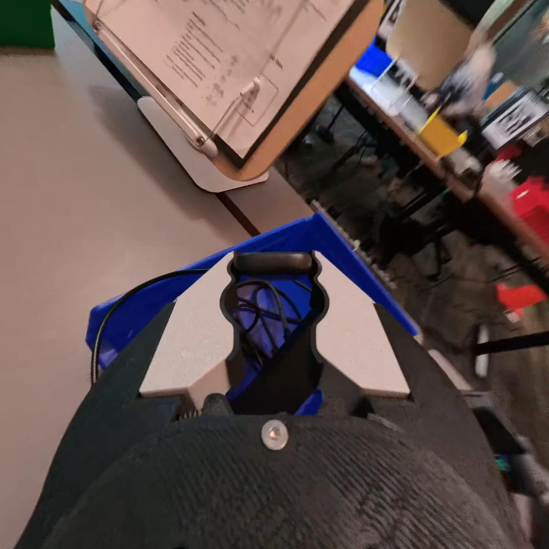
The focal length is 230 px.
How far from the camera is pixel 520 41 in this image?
121.55 inches

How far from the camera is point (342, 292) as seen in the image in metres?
0.098

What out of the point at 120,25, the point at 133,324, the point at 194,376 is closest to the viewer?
the point at 194,376

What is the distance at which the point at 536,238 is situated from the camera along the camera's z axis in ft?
3.633

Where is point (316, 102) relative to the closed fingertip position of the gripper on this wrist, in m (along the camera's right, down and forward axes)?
(0.044, -0.168, 0.092)

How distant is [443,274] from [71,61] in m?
2.654

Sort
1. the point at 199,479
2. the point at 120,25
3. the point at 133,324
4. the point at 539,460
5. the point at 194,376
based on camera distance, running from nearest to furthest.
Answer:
the point at 199,479
the point at 194,376
the point at 133,324
the point at 120,25
the point at 539,460

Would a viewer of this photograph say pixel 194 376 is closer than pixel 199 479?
No

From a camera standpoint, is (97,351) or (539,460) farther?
(539,460)

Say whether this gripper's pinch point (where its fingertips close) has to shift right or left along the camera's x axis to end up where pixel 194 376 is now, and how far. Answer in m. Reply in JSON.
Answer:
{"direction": "left", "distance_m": 0.022}

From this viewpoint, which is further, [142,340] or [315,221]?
[315,221]

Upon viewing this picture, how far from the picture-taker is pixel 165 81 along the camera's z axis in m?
0.278

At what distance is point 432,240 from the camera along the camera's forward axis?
2.068m

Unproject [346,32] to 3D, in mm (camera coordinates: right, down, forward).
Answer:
(70, -234, 222)

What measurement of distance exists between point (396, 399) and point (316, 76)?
0.973 feet

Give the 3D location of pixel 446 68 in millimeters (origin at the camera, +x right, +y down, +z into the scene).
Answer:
(766, -918, 1027)

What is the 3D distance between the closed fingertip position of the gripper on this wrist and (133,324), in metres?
0.153

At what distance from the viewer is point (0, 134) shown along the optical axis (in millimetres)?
280

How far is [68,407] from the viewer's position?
0.669ft

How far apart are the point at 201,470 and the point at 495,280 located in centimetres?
369.2

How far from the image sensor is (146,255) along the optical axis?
0.294m

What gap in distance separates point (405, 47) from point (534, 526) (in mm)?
1660

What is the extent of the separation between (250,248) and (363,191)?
2.296 metres

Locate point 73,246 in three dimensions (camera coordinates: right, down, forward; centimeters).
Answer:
(-22.9, -3.2, 26.1)

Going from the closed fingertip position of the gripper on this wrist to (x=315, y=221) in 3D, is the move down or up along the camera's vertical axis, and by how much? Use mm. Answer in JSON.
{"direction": "up", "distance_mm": 62}

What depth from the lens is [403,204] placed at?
2.447 meters

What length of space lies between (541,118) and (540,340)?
1.455m
